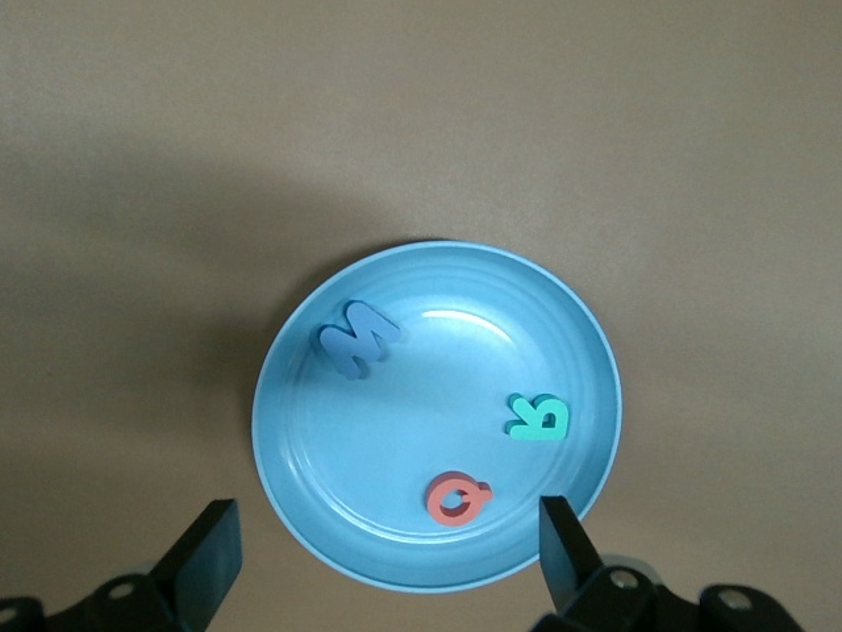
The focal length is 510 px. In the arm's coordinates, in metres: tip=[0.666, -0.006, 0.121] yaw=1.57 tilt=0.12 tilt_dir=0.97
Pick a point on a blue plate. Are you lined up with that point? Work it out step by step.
Blue plate: at (349, 450)
Going straight down, the gripper lands at: (380, 386)
Offset right in the picture ≈ -0.019 m
Offset up in the picture ≈ -0.037 m
Picture right, in the arm's axes = (cos(yaw), sin(yaw)) = (cos(1.57), sin(1.57)) = (0.001, 1.000)
Picture up, in the arm's axes = (-sin(yaw), cos(yaw)) = (-1.000, 0.001)
Move = offset right × picture right + offset up × picture up = -0.019 × (0.001, 1.000) + (-0.037) × (-1.000, 0.001) = (0.037, -0.019) m
Target = tip + move = (0.666, -0.006) + (0.037, -0.019) = (0.703, -0.025) m
Distance to move = √(0.037² + (-0.019)²) = 0.042 m
Lined up (within 0.02 m)? 0.042 ≥ 0.02, so no
